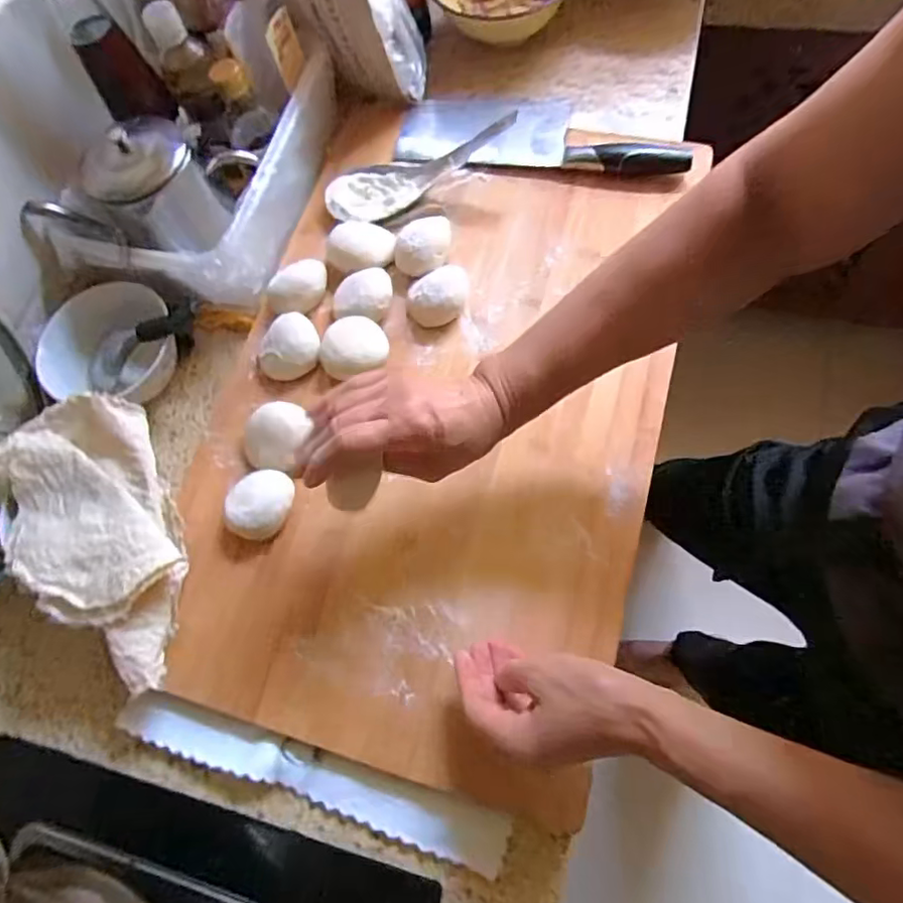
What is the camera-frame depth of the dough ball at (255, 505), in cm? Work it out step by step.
Opposite edges: (223, 503), (293, 503)
Real span across the view ≈ 6.1 cm
Span in pixels = 293 - 223 = 70 px
Focal length ≈ 590 px
Depth = focal length · real span / span in pixels = 590 · 6.1 / 70 = 51.4 cm
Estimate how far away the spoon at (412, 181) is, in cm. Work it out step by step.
Opposite edges: (325, 190), (515, 120)
Real span across the view ≈ 20.8 cm
Span in pixels = √((515 - 325)² + (190 - 120)²) = 202 px
Depth = focal length · real span / span in pixels = 590 · 20.8 / 202 = 60.8 cm
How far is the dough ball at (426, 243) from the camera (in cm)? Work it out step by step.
Opposite edges: (421, 217), (421, 276)
Real span across the view ≈ 5.8 cm
Span in pixels = 276 - 217 = 59 px
Depth = focal length · real span / span in pixels = 590 · 5.8 / 59 = 58.0 cm
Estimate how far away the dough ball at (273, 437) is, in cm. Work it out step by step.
Opposite edges: (278, 400), (278, 470)
Real span across the view ≈ 6.4 cm
Span in pixels = 470 - 400 = 70 px
Depth = focal length · real span / span in pixels = 590 · 6.4 / 70 = 53.9 cm
